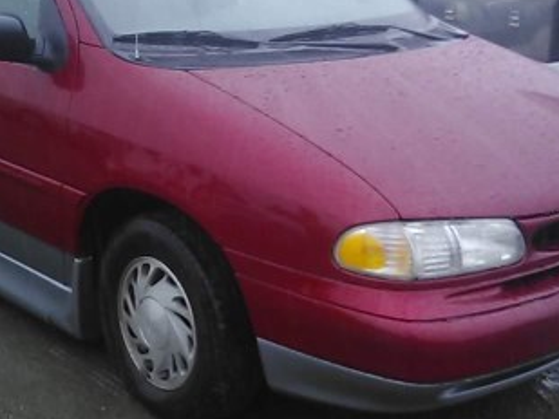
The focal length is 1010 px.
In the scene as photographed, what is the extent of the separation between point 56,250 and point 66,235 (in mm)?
104

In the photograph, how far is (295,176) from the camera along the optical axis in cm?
277

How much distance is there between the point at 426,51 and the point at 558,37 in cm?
476

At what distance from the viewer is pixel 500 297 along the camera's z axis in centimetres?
281

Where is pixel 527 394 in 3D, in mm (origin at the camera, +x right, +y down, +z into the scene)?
(865, 652, 3642)

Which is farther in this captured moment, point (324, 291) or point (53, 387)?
point (53, 387)

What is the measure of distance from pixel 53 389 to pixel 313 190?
1383 mm

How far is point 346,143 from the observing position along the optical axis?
9.41 feet

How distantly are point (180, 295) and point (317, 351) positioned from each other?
54 cm

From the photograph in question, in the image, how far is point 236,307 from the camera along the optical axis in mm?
3006

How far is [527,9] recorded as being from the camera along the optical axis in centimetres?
814

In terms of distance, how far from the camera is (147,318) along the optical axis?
323cm

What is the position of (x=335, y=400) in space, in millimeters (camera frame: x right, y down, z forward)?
(155, 535, 2845)

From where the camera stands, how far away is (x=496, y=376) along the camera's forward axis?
9.36 ft

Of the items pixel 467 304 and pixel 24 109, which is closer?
pixel 467 304

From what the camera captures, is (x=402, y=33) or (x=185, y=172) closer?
(x=185, y=172)

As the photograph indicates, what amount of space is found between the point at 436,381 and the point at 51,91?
5.28 feet

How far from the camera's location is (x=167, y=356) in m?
3.20

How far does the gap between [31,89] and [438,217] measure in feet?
5.04

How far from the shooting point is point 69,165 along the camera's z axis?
10.9 ft

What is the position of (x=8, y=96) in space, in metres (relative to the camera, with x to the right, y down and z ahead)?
(-0.97, -0.41, 3.54)
